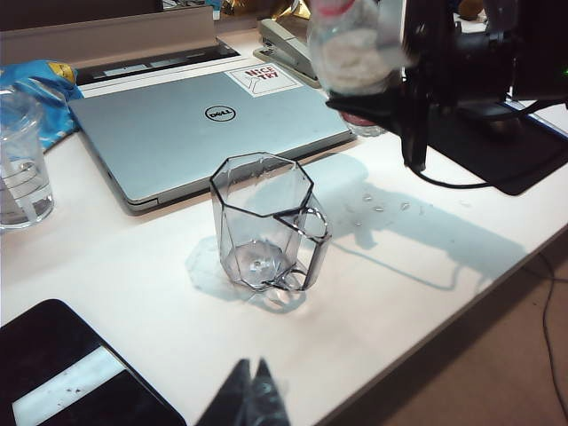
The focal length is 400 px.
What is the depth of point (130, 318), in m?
0.333
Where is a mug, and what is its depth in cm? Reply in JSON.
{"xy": [265, 221], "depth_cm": 29.3}
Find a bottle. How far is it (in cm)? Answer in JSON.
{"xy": [351, 48], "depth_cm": 31.1}
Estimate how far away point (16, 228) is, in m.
0.387
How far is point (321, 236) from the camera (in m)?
0.297
